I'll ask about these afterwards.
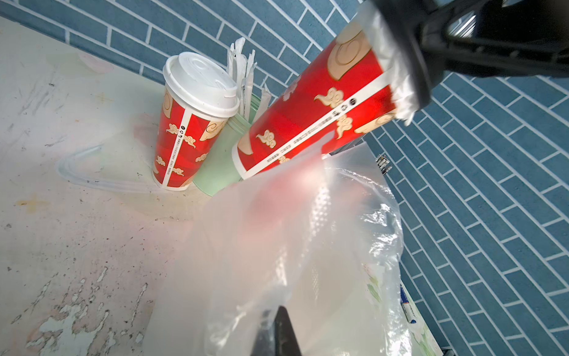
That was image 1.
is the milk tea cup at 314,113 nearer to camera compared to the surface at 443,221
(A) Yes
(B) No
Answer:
A
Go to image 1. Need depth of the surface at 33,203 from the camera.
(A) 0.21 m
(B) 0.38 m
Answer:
A
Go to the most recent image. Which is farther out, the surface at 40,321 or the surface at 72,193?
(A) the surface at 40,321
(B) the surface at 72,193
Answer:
B
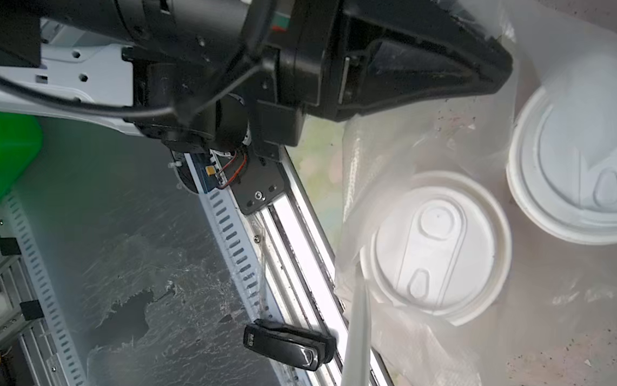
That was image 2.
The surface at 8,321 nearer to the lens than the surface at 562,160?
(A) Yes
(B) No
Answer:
B
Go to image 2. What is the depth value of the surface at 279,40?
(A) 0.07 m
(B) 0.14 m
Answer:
B
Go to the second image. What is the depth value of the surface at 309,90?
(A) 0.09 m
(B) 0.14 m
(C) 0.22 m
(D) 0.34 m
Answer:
B
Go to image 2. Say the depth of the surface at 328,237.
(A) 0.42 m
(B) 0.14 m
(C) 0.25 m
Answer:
A
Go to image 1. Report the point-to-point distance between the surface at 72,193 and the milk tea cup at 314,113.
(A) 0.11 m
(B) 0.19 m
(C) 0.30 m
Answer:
C
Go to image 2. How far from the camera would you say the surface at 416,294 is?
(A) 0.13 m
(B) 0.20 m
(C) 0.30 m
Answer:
B
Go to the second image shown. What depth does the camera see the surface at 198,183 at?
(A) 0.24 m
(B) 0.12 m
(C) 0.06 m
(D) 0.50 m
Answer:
D
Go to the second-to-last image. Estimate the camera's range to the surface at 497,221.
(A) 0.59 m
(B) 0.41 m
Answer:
A
